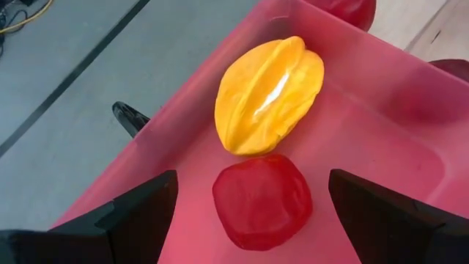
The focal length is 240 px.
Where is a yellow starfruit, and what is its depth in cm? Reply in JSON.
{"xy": [269, 93], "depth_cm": 16.4}
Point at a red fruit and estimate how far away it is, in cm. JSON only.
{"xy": [262, 199], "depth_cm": 13.8}
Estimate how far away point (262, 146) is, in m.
0.163
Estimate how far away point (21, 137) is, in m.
1.469
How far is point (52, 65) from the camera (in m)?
1.580
